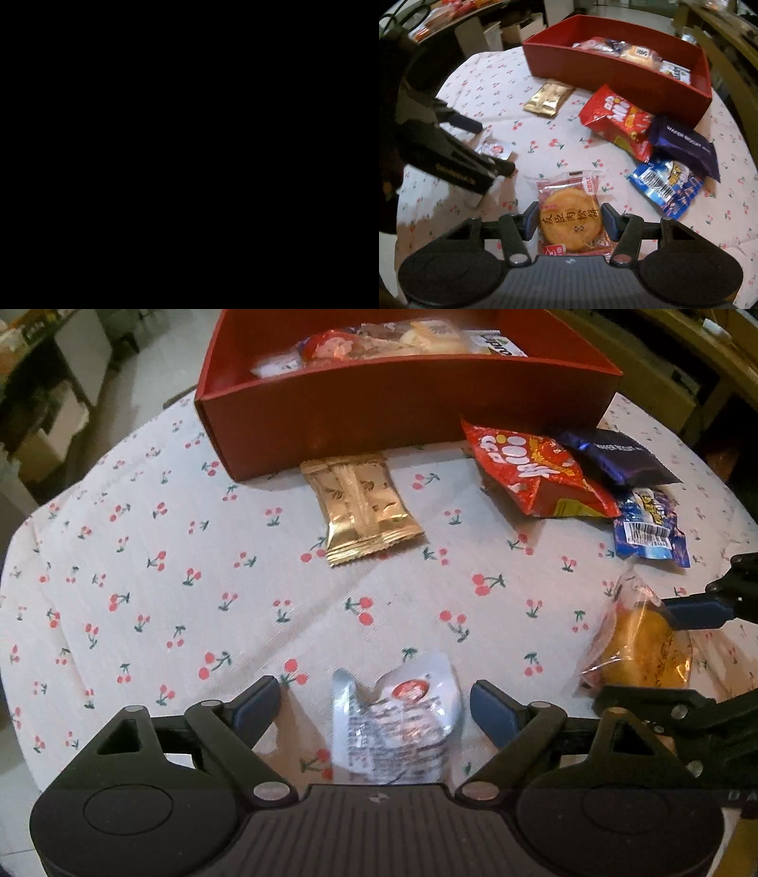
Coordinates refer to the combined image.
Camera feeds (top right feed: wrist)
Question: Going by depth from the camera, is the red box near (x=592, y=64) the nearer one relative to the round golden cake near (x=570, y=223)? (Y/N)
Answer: N

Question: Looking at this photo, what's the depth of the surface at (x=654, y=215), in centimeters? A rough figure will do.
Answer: That's 16 centimeters.

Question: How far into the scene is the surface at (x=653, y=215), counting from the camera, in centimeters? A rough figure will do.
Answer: Around 16 centimeters.

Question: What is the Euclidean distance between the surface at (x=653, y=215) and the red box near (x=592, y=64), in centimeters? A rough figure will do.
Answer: Just about 20 centimeters.

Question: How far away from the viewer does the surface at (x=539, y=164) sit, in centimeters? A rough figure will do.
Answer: I'd estimate 20 centimeters.

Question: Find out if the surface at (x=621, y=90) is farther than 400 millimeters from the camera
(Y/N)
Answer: N

